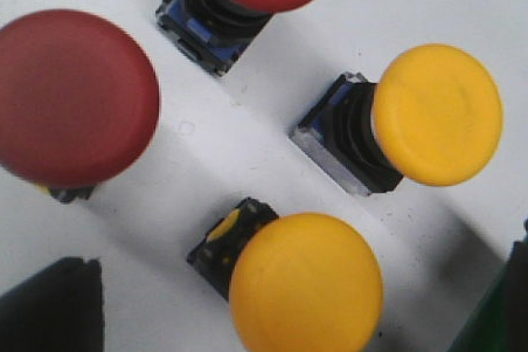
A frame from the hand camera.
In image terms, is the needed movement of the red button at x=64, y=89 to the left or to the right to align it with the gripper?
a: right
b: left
a: right
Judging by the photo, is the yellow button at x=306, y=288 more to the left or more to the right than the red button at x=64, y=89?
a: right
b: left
a: right
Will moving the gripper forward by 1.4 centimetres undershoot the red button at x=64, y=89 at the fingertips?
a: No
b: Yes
b: Yes
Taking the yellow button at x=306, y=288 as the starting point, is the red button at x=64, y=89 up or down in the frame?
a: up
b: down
a: up
